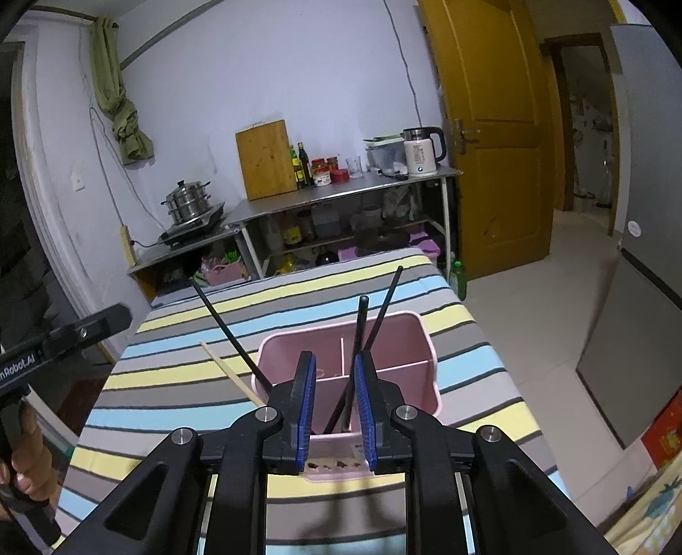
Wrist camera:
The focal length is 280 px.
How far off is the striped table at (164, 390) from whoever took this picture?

Approximately 396 mm.

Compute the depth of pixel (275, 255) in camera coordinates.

I'd say 1638 mm.

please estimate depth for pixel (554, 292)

It's 1359 mm away.

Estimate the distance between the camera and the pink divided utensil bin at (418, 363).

I'd estimate 213 mm.

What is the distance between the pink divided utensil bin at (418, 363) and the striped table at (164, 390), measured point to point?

About 445 mm, straight-line.

